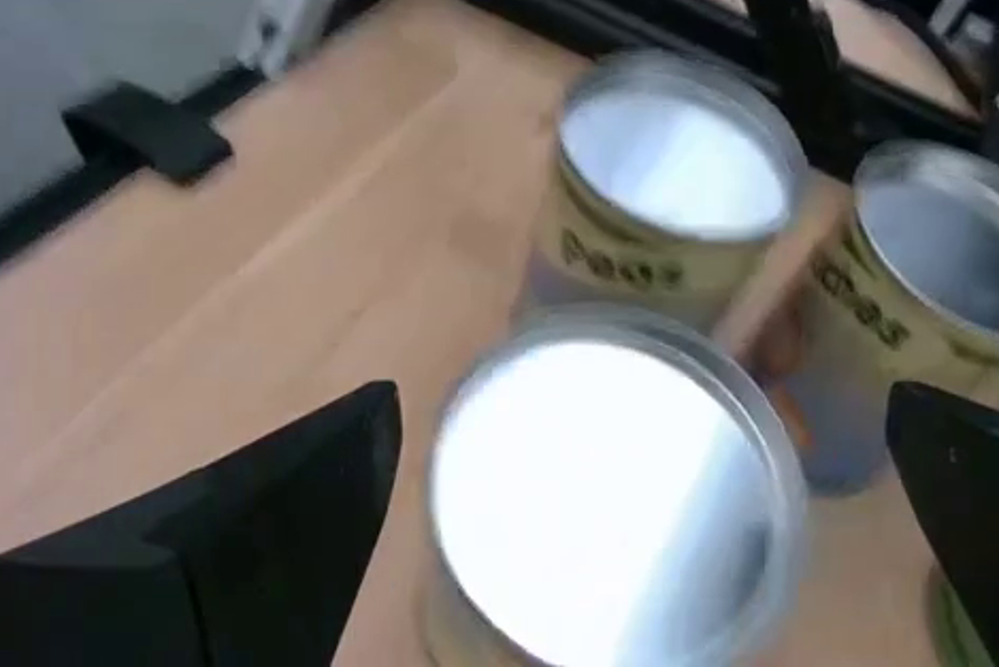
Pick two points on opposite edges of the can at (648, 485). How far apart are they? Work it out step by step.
Real size ≈ 6.6 cm
Endpoints: (429, 485), (804, 485)
Size in pixels = 804 - 429 = 375 px
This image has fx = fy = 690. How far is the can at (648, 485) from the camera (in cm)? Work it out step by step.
Distance from the camera = focal length * real size / size in pixels = 690 * 6.6 / 375 = 12.1 cm
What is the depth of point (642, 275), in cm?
16.9
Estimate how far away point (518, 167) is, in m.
0.294
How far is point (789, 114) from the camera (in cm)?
33.1
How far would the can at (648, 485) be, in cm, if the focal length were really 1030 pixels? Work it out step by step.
Distance from the camera = focal length * real size / size in pixels = 1030 * 6.6 / 375 = 18.1 cm
